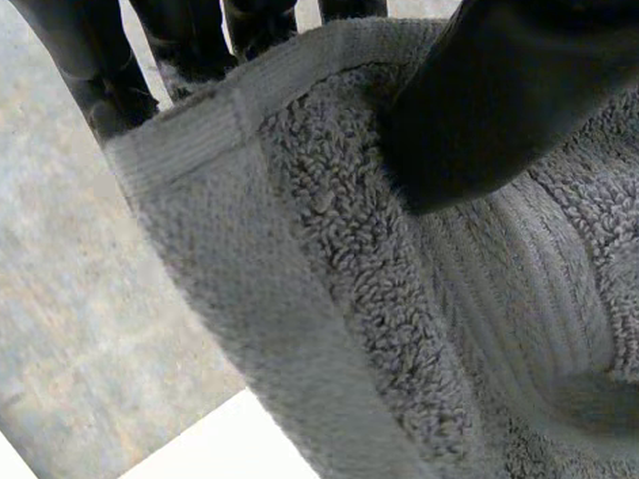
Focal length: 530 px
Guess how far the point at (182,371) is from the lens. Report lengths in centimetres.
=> 60.5 cm.
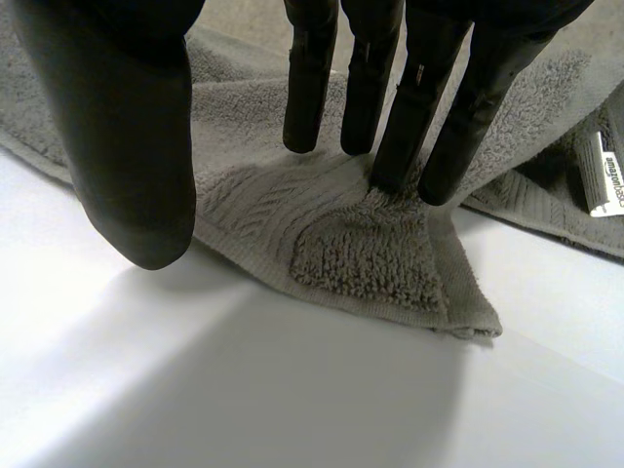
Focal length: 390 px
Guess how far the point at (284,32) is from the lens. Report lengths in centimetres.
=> 71.3 cm.
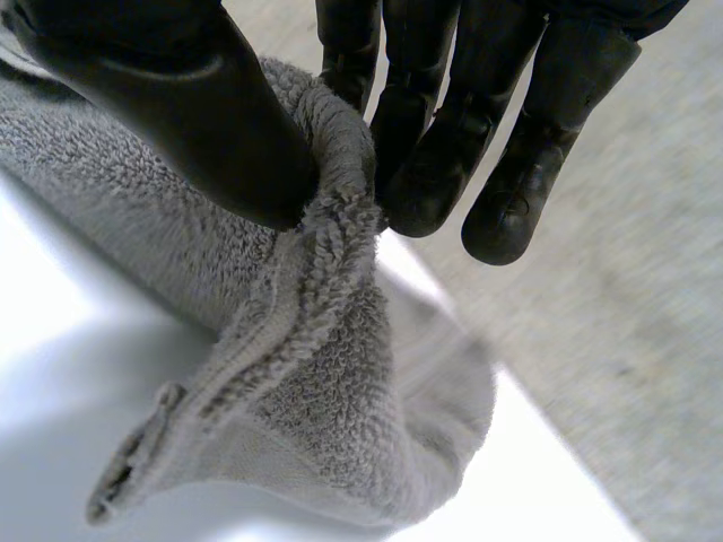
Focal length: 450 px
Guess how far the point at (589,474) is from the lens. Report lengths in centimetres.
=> 50.6 cm.
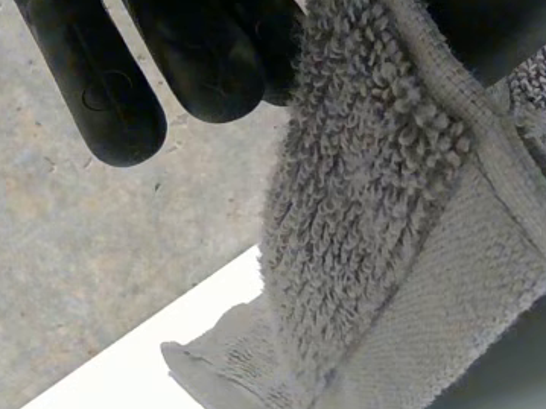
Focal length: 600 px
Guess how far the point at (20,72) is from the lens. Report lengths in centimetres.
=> 52.3 cm.
